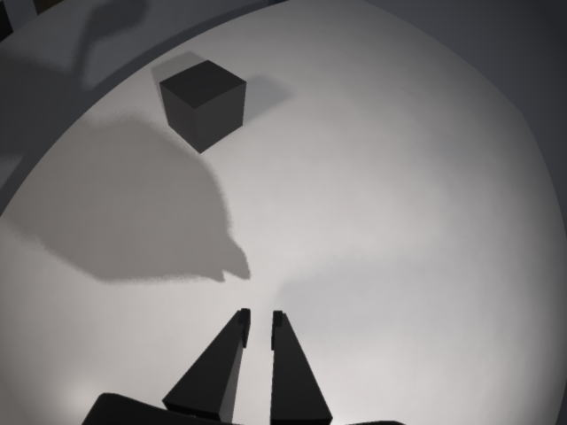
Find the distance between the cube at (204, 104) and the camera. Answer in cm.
around 17.7 cm

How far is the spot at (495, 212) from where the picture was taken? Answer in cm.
around 29.1 cm

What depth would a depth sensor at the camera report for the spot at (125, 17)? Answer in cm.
around 39.1 cm

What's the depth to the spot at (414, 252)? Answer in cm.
around 22.4 cm

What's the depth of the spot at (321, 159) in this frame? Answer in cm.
around 25.0 cm

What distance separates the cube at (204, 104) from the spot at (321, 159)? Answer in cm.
around 13.3 cm

